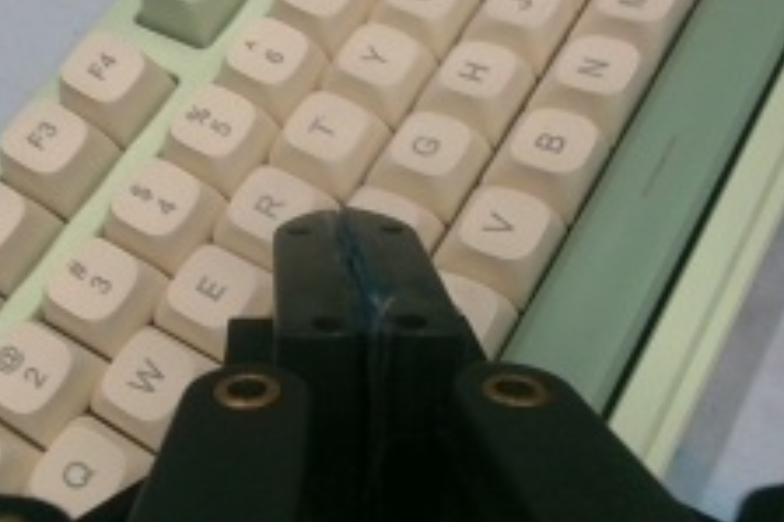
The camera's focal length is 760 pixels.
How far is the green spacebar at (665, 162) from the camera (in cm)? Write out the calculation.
True size ≈ 1.7 cm
Endpoints: (623, 141), (714, 187)
Size in the image = √((714 - 623)² + (187 - 141)²) = 102 px
Distance = focal length × true size / size in the image = 760 × 1.7 / 102 = 12.7 cm
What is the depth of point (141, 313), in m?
0.133
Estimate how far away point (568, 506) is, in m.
0.063
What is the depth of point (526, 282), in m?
0.125
